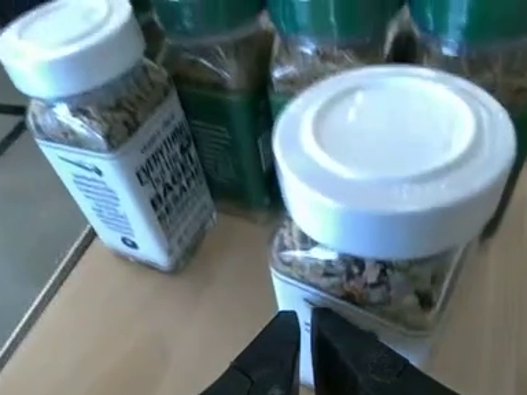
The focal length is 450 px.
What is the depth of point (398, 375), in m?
0.069
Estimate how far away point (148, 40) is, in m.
0.157
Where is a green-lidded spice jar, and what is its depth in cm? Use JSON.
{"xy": [330, 41], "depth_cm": 13.5}
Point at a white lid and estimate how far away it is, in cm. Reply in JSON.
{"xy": [394, 136], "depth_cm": 8.6}
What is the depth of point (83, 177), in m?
0.164
